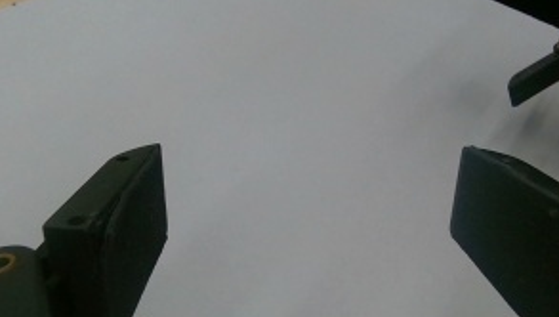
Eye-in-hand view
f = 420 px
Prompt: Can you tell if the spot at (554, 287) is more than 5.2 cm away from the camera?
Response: Yes

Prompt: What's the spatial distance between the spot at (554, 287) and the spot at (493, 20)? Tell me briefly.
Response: Straight line: 45.7 cm.

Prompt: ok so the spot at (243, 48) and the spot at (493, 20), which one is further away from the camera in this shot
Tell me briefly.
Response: the spot at (493, 20)

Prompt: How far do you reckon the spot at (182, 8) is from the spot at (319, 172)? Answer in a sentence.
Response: It comes to 21.1 cm.

